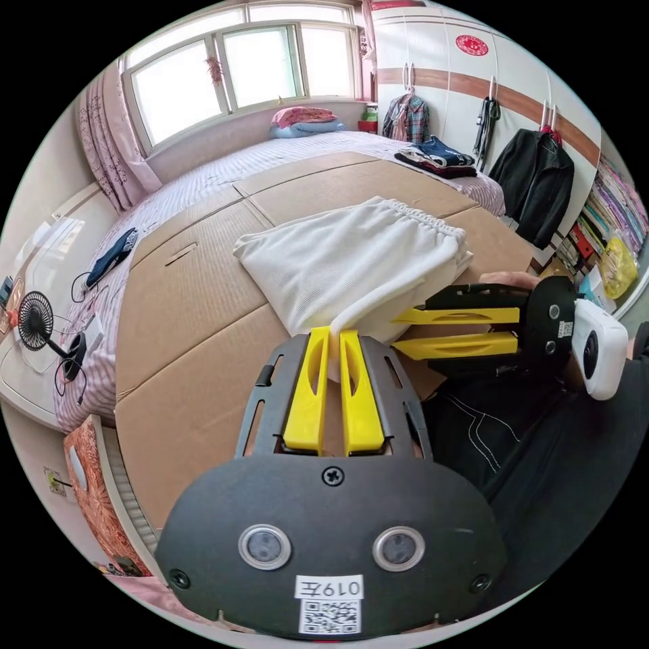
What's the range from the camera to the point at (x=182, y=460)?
About 22.8 centimetres from the camera.
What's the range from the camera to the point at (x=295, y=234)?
About 38.9 centimetres from the camera.
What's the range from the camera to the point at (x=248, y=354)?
About 31.6 centimetres from the camera.
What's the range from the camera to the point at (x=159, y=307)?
About 40.7 centimetres from the camera.
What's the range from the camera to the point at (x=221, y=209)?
About 63.9 centimetres from the camera.
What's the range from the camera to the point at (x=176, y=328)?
About 36.7 centimetres from the camera.
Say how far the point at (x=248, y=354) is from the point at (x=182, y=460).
Approximately 24.3 centimetres.
